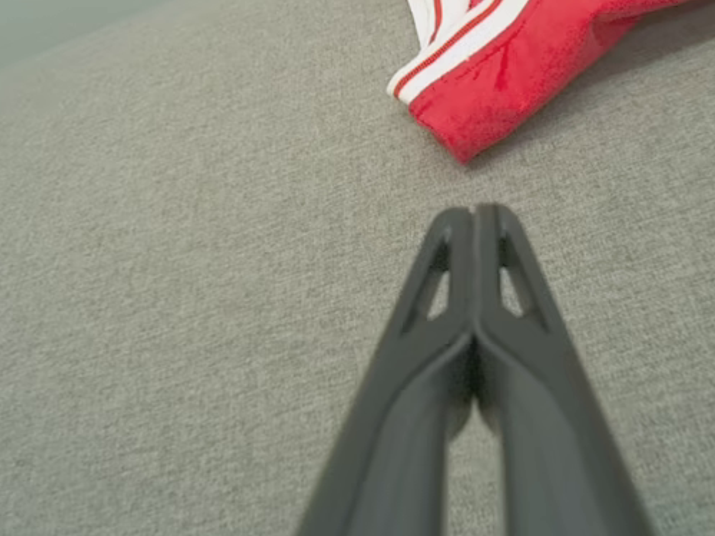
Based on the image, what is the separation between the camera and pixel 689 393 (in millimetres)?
158

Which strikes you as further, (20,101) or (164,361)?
(20,101)

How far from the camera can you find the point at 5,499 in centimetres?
23.1

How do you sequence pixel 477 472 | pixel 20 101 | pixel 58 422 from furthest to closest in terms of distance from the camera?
pixel 20 101
pixel 58 422
pixel 477 472

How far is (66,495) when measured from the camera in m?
0.22

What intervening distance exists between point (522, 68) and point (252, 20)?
0.19 metres

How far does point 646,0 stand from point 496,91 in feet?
0.18

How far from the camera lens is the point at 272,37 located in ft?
1.08

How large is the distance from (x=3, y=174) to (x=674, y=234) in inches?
12.12

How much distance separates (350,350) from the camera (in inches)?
8.02

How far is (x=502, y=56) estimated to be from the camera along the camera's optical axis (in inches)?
8.44

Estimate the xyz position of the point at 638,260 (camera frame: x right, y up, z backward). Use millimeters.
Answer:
(74, 2, -179)

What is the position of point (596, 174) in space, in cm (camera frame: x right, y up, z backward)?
(7.0, 2.7, -19.9)

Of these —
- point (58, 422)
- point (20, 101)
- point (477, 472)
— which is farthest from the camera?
point (20, 101)

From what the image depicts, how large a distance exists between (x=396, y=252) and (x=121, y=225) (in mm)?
121

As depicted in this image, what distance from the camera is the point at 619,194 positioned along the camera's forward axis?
0.629 ft

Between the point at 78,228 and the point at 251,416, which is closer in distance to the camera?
the point at 251,416

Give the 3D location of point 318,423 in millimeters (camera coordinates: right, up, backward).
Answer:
(-9, -40, -196)

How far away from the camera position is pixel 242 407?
0.21 meters

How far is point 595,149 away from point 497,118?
0.03 m

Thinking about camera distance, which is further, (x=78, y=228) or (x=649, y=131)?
(x=78, y=228)

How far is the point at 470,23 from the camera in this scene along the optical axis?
0.743ft

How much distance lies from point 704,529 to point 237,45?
0.28 meters
